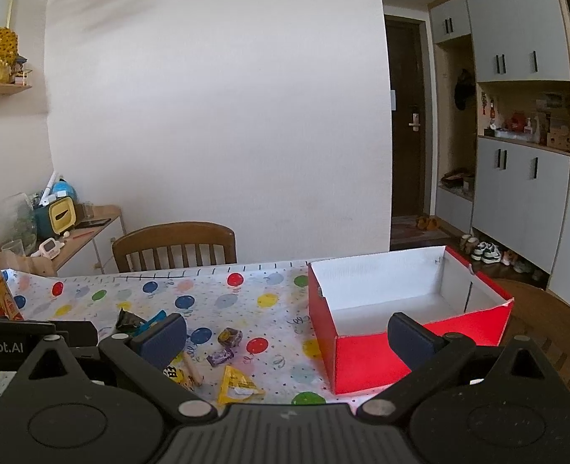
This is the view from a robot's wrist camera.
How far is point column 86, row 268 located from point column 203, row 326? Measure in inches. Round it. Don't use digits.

twenty-seven inches

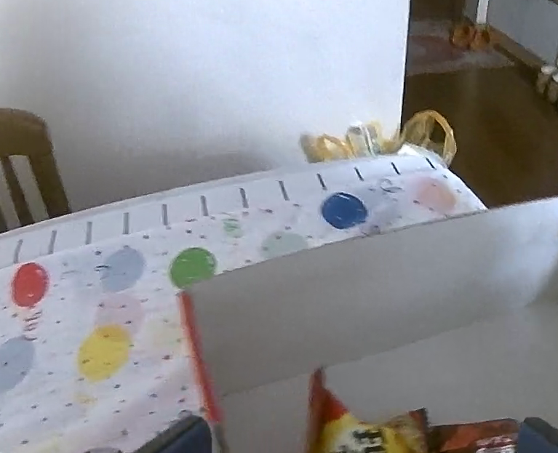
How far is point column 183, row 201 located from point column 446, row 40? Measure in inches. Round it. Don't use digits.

one hundred inches

